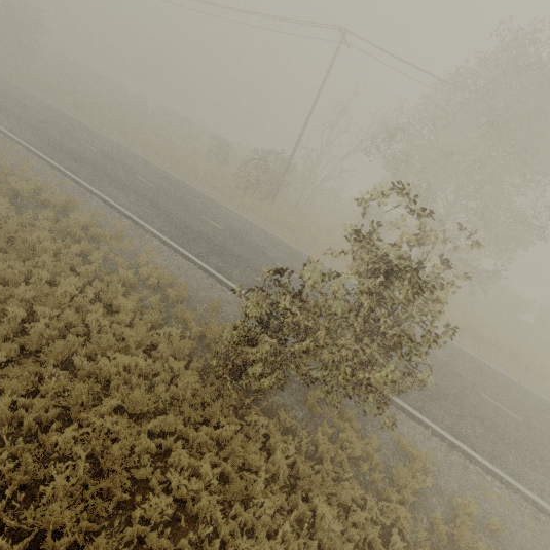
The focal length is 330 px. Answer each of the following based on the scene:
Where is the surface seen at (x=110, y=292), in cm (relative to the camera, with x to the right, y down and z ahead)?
(-486, 51, 963)

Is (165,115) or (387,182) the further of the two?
(165,115)

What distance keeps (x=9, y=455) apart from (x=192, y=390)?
3713mm

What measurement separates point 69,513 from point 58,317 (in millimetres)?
5236

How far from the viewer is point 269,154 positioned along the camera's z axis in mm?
26199

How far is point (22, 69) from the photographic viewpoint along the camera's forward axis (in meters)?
31.4

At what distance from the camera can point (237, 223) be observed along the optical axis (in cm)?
1862

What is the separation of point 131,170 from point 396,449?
19.0 m

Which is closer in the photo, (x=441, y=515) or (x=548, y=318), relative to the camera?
(x=441, y=515)

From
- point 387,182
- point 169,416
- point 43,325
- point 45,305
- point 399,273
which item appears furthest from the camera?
point 387,182

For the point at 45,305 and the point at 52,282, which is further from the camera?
the point at 52,282

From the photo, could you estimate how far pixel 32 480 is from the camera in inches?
222

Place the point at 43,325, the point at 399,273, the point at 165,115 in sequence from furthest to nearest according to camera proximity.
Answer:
the point at 165,115 > the point at 43,325 > the point at 399,273

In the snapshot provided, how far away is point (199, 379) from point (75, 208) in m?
9.67

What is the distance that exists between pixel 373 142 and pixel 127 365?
721 inches

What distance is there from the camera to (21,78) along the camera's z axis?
2834 centimetres

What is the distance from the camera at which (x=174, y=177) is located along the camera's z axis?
2148cm

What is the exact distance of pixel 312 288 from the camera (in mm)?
6504
